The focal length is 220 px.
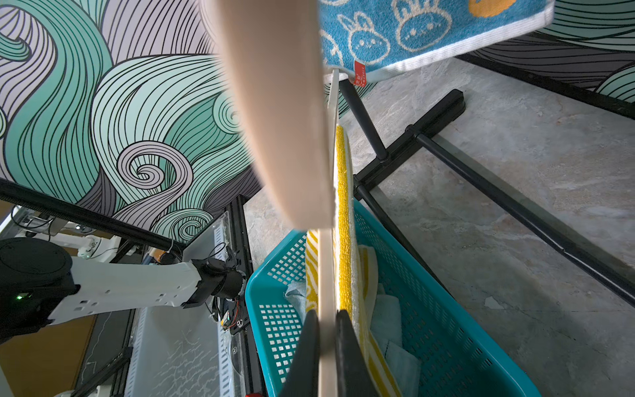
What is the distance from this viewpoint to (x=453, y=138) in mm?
453

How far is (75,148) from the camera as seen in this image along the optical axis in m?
0.523

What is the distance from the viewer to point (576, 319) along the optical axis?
26.3 cm

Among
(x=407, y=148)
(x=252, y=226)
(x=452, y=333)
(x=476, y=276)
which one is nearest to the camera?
(x=452, y=333)

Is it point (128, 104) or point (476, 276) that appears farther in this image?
point (128, 104)

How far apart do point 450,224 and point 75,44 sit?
2.481 ft

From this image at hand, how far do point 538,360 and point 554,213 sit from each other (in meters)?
0.183

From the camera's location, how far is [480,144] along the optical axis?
0.419 metres

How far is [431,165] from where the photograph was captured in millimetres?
452

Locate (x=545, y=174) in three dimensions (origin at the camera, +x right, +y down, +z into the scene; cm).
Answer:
(34.3, -3.2, 34.4)

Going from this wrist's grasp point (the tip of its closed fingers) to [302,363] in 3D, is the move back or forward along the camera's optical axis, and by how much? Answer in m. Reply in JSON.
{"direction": "back", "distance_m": 0.027}

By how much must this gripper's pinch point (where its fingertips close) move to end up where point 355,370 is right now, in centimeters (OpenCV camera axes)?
(0.9, -0.3, -3.0)

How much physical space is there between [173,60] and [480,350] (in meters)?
0.707

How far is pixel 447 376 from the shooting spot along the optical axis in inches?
11.66

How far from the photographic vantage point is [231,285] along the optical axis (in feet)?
1.746

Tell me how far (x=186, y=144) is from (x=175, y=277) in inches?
13.86

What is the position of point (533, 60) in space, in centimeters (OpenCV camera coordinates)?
(40.3, -24.3, 42.7)

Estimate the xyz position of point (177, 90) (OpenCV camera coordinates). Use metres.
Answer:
(-0.348, -0.236, 0.531)

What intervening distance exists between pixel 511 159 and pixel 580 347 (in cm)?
25.4

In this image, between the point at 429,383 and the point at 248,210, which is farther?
the point at 248,210

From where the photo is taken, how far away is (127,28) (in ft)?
1.434

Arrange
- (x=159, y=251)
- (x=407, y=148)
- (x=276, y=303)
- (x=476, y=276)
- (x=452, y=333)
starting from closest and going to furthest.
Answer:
(x=452, y=333) < (x=476, y=276) < (x=276, y=303) < (x=407, y=148) < (x=159, y=251)

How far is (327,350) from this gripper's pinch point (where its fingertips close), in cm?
1.6

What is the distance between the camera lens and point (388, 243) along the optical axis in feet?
1.035

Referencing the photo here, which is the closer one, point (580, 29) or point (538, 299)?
point (538, 299)

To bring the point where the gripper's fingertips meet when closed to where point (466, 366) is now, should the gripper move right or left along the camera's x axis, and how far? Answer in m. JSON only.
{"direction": "right", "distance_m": 0.186}

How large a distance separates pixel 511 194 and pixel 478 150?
0.099 meters
